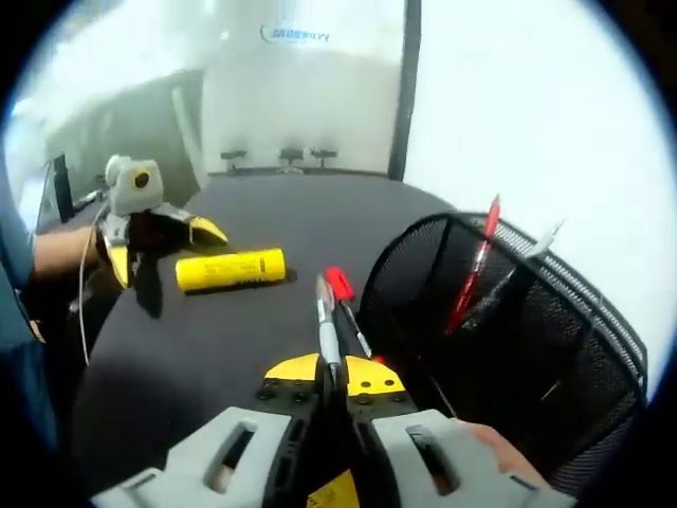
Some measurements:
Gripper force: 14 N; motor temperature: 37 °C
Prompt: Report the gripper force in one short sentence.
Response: The gripper force is 14 N.

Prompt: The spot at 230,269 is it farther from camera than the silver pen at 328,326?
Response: yes

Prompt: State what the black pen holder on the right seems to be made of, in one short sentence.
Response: It seems to be made of metal mesh.

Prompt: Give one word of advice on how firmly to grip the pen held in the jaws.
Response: Gently

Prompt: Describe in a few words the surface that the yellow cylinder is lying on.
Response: A dark grey tabletop

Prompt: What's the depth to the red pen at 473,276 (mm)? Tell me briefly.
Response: Roughly 167 mm from the viewpoint.

